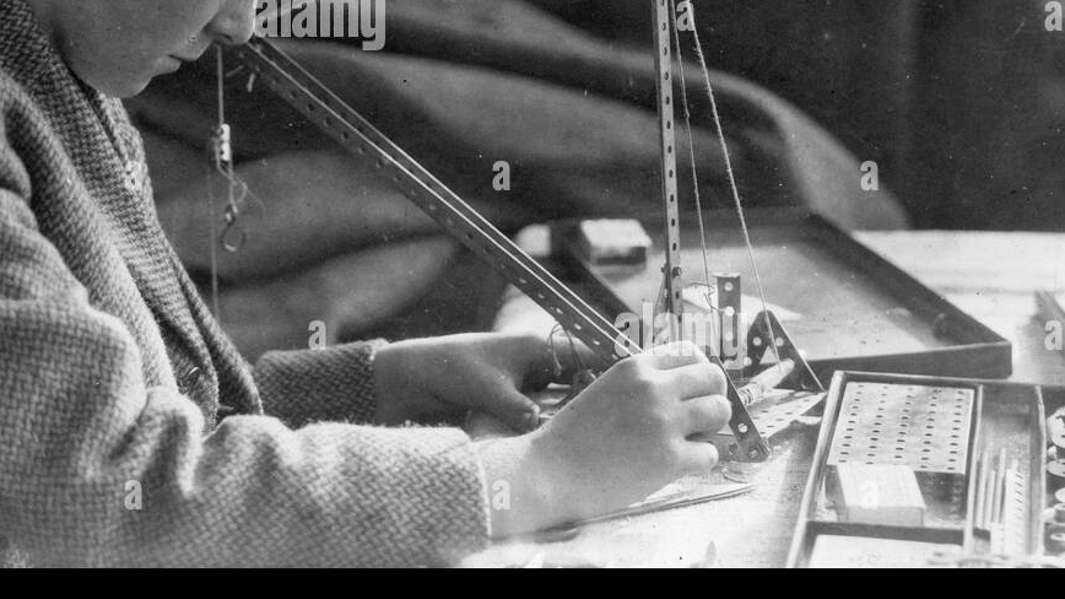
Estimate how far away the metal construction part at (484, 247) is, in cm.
93.7
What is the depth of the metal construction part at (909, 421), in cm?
92.2
